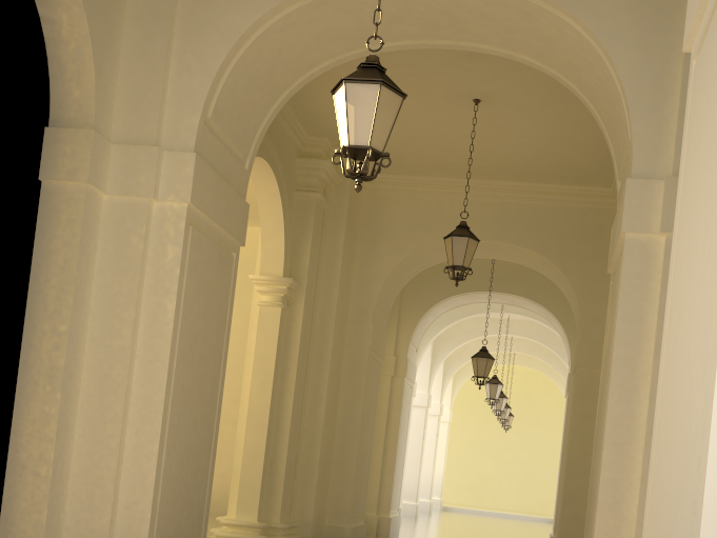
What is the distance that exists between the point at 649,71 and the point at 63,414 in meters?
5.40

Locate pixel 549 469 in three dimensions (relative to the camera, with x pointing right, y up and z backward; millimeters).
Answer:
(8620, -8949, -40611)

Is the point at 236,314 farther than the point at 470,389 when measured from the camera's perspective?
No

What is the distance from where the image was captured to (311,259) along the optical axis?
14958 mm

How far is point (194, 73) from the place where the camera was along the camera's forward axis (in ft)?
27.2

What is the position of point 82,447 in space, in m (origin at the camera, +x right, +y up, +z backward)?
(-2.30, -1.48, -7.63)

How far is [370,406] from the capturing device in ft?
54.6

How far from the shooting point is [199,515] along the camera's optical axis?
8570 mm

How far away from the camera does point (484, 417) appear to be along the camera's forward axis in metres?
41.7

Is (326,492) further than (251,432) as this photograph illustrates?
Yes

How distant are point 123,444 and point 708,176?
5.67 m

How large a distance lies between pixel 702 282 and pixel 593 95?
580 centimetres

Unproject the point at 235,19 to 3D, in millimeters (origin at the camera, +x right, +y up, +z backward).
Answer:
(-1027, 2052, -8306)

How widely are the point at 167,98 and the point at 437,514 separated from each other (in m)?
26.4

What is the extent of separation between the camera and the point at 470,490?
41052 mm

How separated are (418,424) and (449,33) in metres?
21.3

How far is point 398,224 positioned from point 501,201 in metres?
1.83

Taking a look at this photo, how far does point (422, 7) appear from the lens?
8.68 m

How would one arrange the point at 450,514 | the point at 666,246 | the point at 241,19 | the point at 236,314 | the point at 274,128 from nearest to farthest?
the point at 666,246 → the point at 241,19 → the point at 274,128 → the point at 236,314 → the point at 450,514

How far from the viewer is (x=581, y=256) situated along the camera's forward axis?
1582cm

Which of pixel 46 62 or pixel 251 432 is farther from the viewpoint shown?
pixel 251 432

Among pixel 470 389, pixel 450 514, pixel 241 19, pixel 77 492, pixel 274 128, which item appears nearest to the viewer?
pixel 77 492

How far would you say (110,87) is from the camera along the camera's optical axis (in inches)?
321
